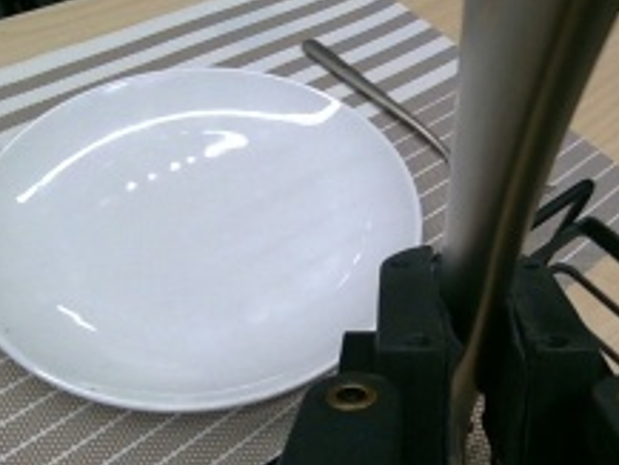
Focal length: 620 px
(1) Which one is deeper in the image, point (577, 397) or point (309, 95)?
Solution: point (309, 95)
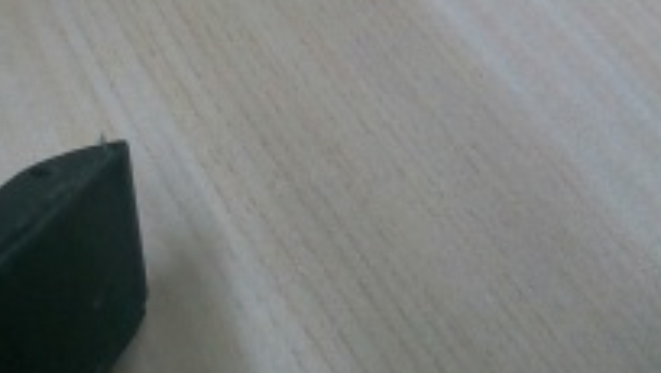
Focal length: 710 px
(2) Which one is deeper in the image, point (108, 235) or point (319, 128)?
Solution: point (319, 128)
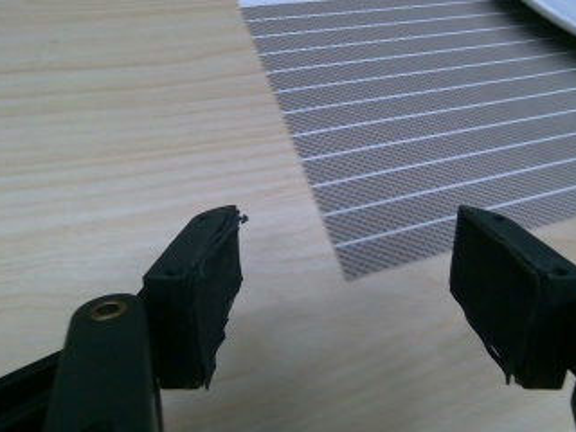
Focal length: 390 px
(3) Which one is deeper in the image, point (317, 189) or point (445, 96)?
Solution: point (445, 96)
